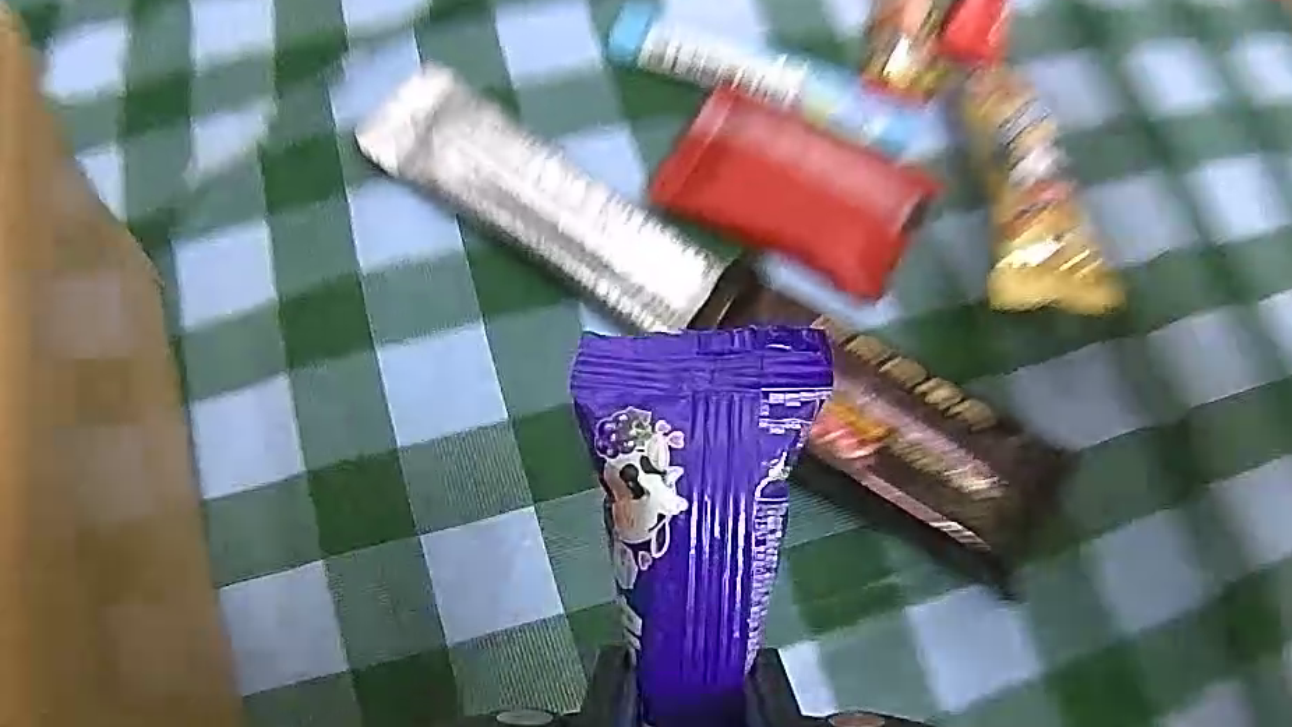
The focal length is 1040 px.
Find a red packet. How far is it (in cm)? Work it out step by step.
Location: (749, 170)
Edges: (680, 139), (906, 242)
Size in pixels = sqrt((906 - 680)^2 + (242 - 139)^2) = 248 px
Physical size: about 7.8 cm
Distance from the camera = focal length * physical size / size in pixels = 1040 * 7.8 / 248 = 32.7 cm
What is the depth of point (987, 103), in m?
0.338
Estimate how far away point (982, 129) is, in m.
0.333
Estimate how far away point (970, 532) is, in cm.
27.1
